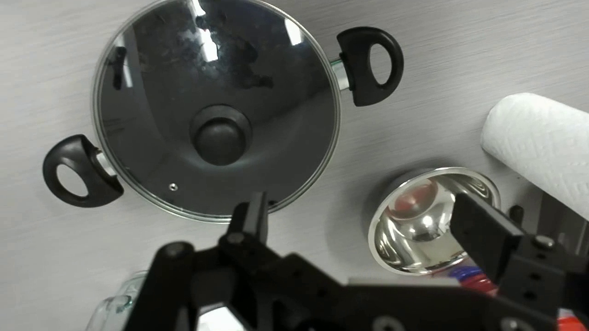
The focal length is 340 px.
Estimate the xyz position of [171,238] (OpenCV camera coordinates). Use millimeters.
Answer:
(-188, 110, 514)

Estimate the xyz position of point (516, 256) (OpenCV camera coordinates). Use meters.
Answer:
(0.066, 0.027, 0.101)

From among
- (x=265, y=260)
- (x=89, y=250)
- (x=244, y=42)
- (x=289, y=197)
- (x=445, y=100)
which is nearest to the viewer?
(x=265, y=260)

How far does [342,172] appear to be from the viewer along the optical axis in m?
0.48

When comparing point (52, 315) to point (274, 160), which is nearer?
point (274, 160)

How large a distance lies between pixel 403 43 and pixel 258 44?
0.19 m

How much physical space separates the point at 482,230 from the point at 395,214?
366 millimetres

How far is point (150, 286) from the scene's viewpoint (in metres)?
0.09

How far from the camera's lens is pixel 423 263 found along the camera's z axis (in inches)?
18.58

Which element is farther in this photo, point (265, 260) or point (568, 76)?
point (568, 76)

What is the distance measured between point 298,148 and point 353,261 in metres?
0.28

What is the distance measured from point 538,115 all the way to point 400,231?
0.22m

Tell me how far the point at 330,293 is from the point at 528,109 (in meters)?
0.42

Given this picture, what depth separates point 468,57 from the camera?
409 millimetres

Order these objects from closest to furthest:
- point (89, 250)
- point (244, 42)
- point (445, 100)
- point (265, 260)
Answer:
point (265, 260) → point (244, 42) → point (445, 100) → point (89, 250)

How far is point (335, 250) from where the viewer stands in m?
0.54

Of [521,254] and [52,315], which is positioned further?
[52,315]

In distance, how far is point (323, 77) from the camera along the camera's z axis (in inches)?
12.86

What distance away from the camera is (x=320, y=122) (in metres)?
0.35

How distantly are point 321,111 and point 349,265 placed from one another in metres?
0.32

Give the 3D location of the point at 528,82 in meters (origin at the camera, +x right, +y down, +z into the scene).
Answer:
(0.295, -0.107, 0.427)

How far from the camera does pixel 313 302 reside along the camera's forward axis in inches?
3.22

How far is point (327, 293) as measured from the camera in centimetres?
8.4
